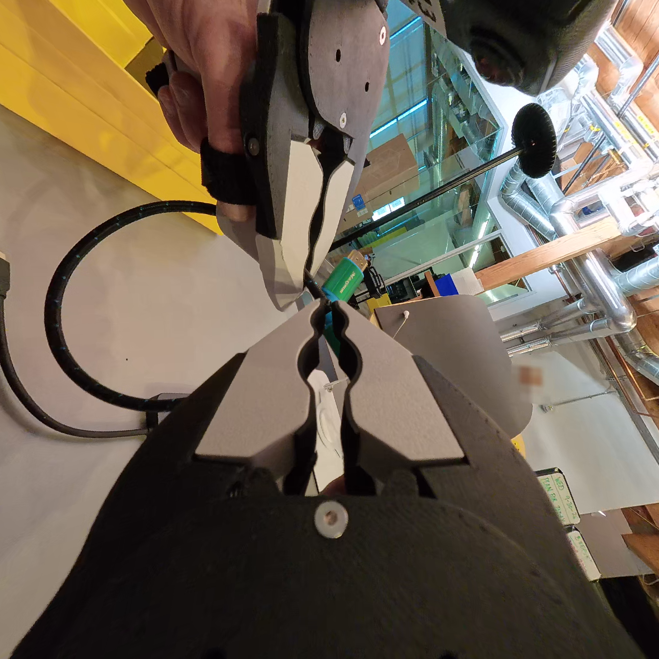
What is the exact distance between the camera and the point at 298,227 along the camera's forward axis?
0.138 metres

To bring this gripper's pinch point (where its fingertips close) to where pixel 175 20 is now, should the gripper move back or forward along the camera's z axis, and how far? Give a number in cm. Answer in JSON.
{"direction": "back", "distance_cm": 4.9}

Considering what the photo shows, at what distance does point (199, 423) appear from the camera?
0.233 ft

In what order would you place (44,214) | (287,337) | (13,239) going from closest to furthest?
(287,337), (13,239), (44,214)

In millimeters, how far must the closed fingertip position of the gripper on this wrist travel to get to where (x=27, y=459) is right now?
199

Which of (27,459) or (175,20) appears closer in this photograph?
(175,20)

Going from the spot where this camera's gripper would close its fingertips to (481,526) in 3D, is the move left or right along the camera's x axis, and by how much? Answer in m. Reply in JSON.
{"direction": "right", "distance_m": 0.027}

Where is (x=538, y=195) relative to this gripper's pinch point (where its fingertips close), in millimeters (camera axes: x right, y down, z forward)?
(2355, -1493, 2965)

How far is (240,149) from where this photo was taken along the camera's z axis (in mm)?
119

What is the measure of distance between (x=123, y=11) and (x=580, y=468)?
540.2cm

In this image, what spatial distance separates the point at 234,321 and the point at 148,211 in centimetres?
24.8

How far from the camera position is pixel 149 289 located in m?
0.285

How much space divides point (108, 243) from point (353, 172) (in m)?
0.245

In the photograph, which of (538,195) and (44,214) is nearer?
(44,214)

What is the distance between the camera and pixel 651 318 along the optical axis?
10.232ft

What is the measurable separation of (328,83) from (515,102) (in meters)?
3.899

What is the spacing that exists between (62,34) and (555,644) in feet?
1.181

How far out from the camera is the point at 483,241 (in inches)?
153.74

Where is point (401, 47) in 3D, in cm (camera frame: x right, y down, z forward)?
(115.7, -453.1, 444.9)

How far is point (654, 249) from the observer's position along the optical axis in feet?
6.518

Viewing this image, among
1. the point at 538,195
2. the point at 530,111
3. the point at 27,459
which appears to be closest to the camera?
the point at 27,459

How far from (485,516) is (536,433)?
5.029 m

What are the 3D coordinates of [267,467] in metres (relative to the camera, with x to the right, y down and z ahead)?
(-0.015, 0.033, 0.065)

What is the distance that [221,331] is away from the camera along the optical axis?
36.3 centimetres

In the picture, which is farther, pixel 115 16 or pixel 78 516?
pixel 115 16

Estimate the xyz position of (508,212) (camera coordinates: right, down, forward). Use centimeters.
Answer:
(247.8, -162.1, 383.5)

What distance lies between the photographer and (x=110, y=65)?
0.211 m
